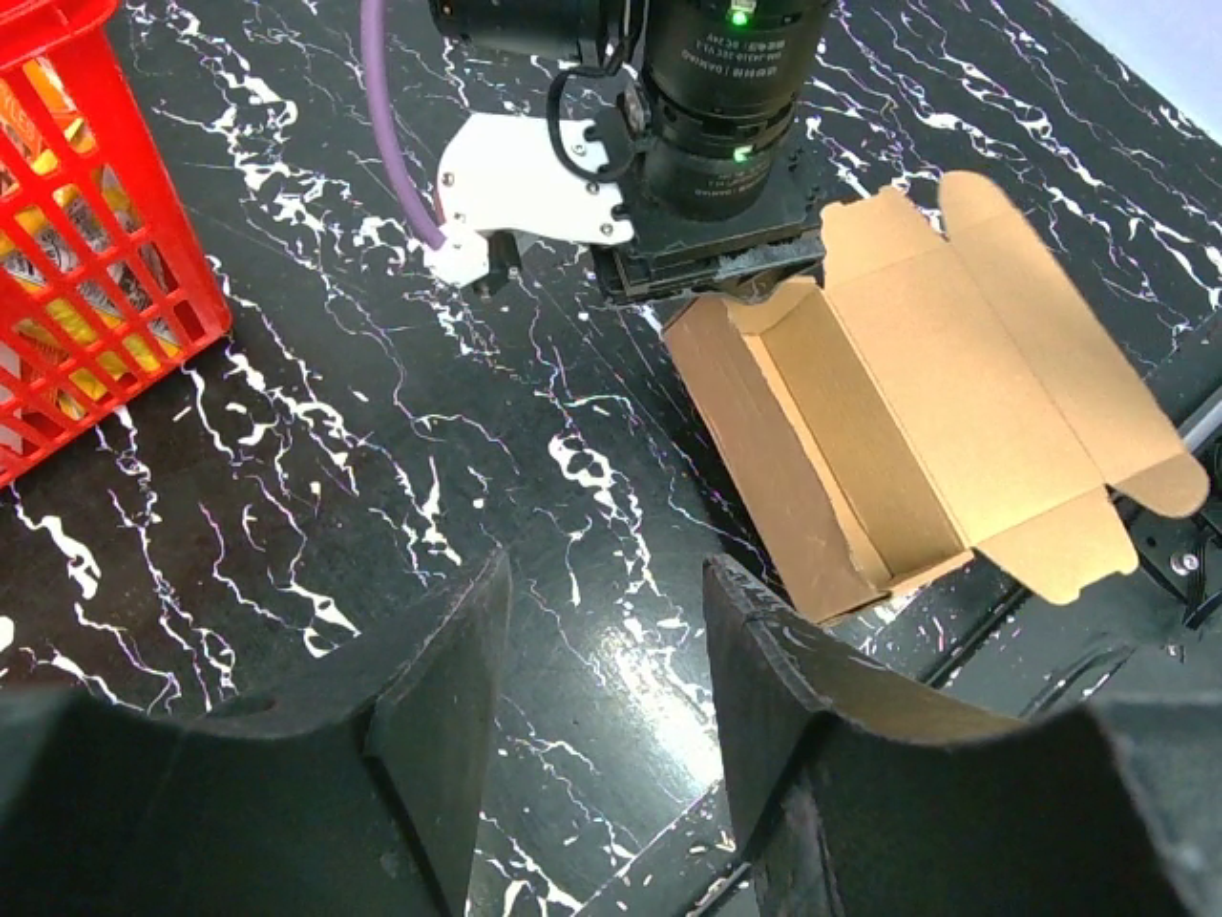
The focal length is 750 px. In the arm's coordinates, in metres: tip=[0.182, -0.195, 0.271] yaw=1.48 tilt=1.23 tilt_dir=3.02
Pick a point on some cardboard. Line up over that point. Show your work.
Cardboard: at (930, 409)
Spot straight below the gripper: (553, 675)
Offset right in the image ≈ 0.207 m
Offset up in the image ≈ 0.146 m
Image right, in the arm's axes = (cos(yaw), sin(yaw)) = (cos(1.48), sin(1.48)) = (0.091, 0.996)
Image up, in the arm's axes = (-sin(yaw), cos(yaw)) = (-0.996, 0.091)
Move = offset right × image right + offset up × image up = 0.207 × (0.091, 0.996) + 0.146 × (-0.996, 0.091) = (-0.127, 0.219) m
New position = tip + move = (0.182, -0.195) + (-0.127, 0.219) = (0.055, 0.024) m
Distance to move = √((-0.127)² + 0.219²) = 0.253 m
Lined up before moving (within 0.02 m)? 0.253 ≥ 0.02, so no
